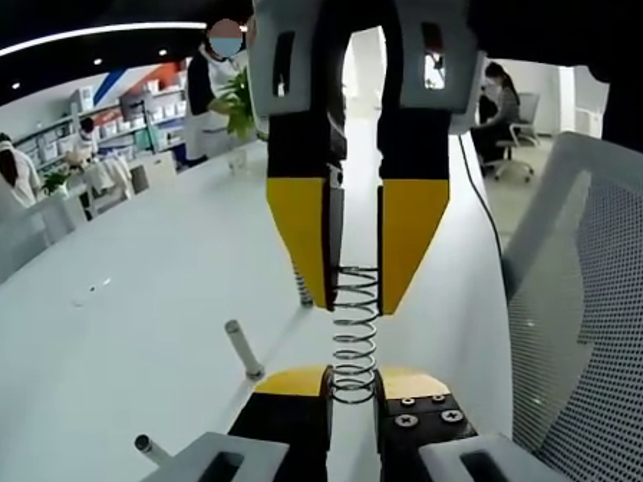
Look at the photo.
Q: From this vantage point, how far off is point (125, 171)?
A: ~2.11 meters
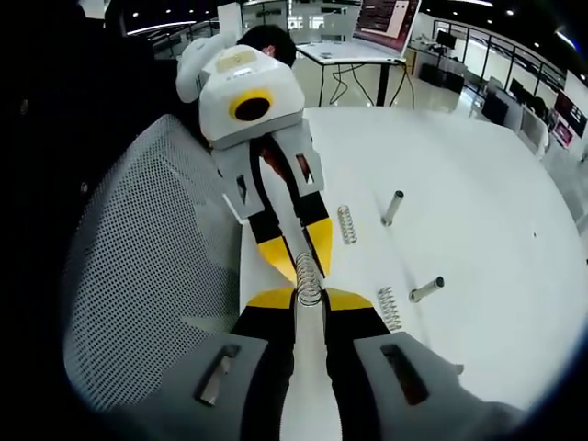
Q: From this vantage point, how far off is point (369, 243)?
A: ~0.25 meters
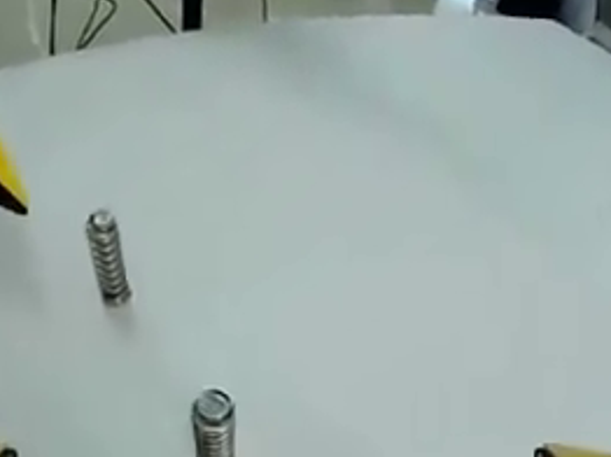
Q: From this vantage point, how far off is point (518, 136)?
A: ~0.52 meters
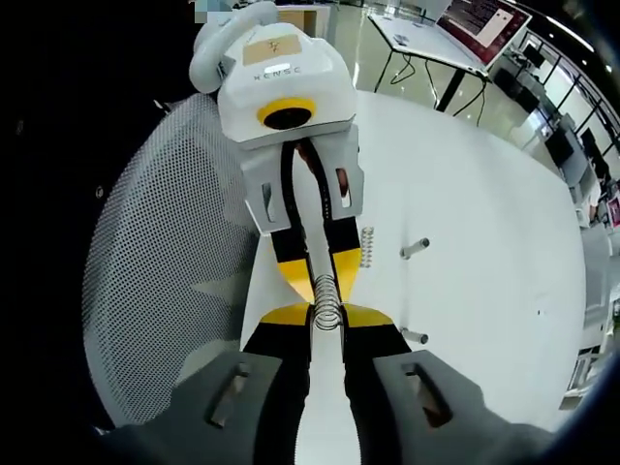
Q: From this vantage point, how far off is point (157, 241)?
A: ~0.16 meters
